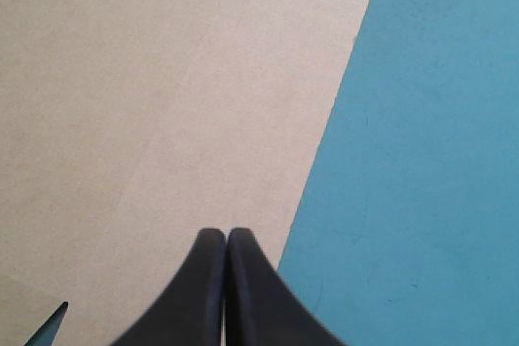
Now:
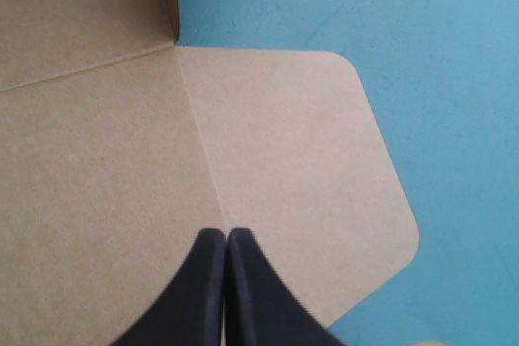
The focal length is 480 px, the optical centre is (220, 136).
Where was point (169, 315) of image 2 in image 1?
on the gripper
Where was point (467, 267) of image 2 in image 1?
[489, 200]
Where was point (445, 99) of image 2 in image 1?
[474, 27]
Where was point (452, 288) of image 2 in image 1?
[471, 220]
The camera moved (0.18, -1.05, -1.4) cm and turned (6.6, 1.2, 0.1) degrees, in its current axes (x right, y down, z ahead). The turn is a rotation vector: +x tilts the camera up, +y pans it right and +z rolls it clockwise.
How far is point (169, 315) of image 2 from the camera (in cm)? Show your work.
In image 1: it moves with the camera, so can't triangulate
Depth by eye ≈ 8.0 cm
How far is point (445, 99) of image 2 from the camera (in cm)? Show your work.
In image 1: (474, 27)
Lens distortion: small
With the camera's turn undone = (474, 27) rotated by (-6.6, -1.2, -0.1) degrees = (456, 84)
Disparity in y = 84 − 99 = -15 px
Pixels from centre = 84 − 136 = -52 px
Depth = (focal length × move down − pixels from centre × move ahead) / disparity = (480 × (-1.05) − (-52) × (-1.4)) / (-15) = (-504 − 72.8) / (-15) = -576.8 / (-15) = 38.5 cm
